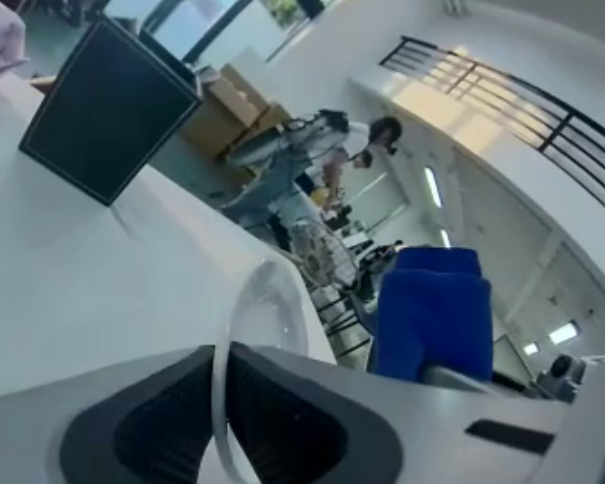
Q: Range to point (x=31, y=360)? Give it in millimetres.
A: 97 mm
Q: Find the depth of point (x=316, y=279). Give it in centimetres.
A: 160.8 cm
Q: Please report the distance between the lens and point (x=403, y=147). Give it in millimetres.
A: 5219 mm
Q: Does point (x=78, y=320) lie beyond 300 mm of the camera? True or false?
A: False
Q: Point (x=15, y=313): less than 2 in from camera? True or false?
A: False
